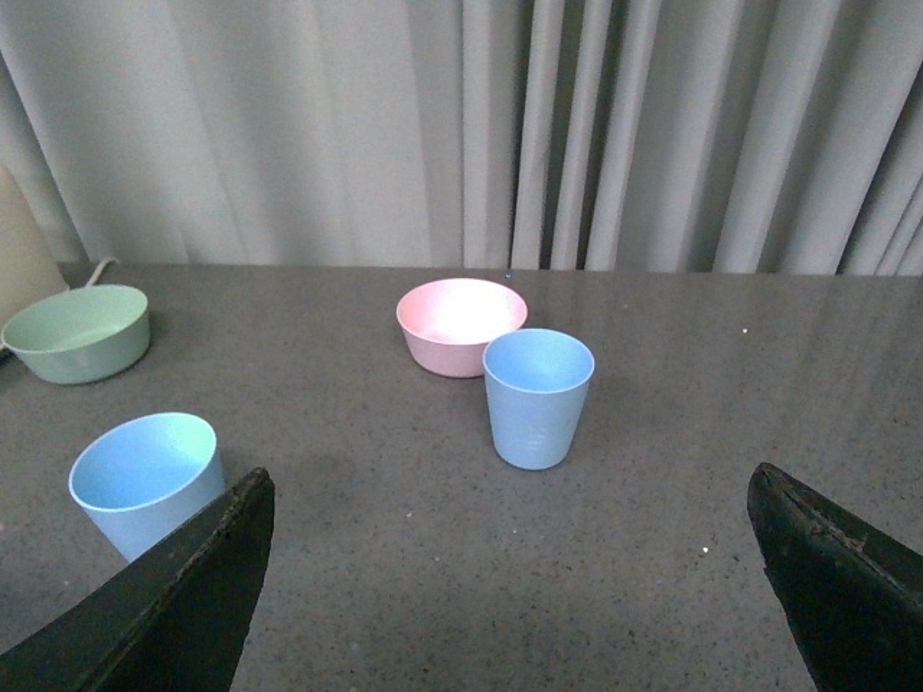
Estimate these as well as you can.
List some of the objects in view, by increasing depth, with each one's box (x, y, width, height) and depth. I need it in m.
1. light blue cup: [69, 412, 156, 150], 0.347 m
2. light blue cup: [483, 329, 111, 141], 0.439 m
3. beige cylindrical object: [0, 163, 68, 164], 0.574 m
4. light green bowl: [0, 285, 150, 98], 0.574 m
5. pink bowl: [397, 278, 131, 100], 0.575 m
6. gray curtain: [0, 0, 923, 275], 0.630 m

